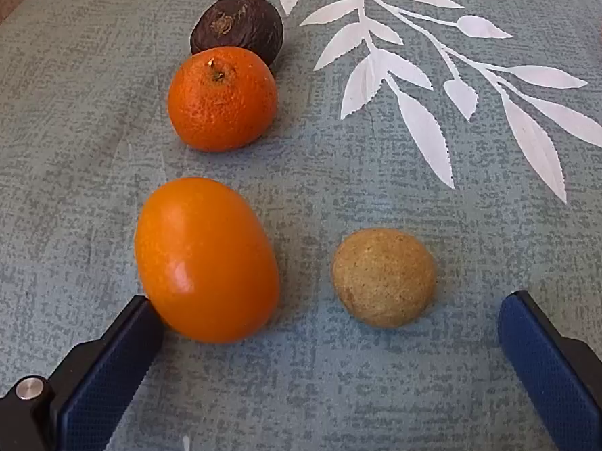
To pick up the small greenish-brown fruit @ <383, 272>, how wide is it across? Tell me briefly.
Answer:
The estimated width of the small greenish-brown fruit @ <383, 272> is 2.6 cm.
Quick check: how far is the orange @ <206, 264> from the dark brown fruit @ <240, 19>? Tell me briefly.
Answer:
The orange @ <206, 264> and the dark brown fruit @ <240, 19> are 11.2 cm apart.
